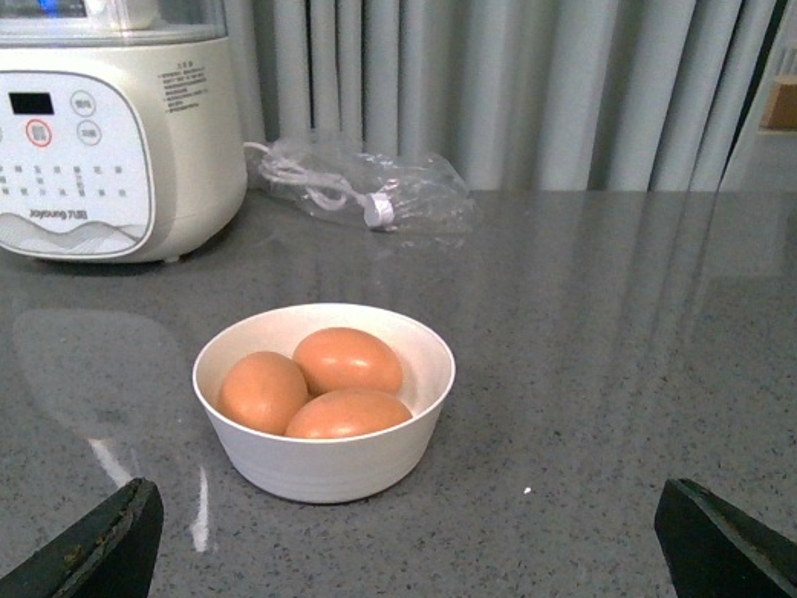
the round white bowl at [323, 465] L/R of the fingertips ... left
TCP approach offset of the round white bowl at [323, 465] (centimetres) ... 11.0
fingertip-to-smooth orange-brown egg at [349, 361] distance (centimetres) ... 19.7
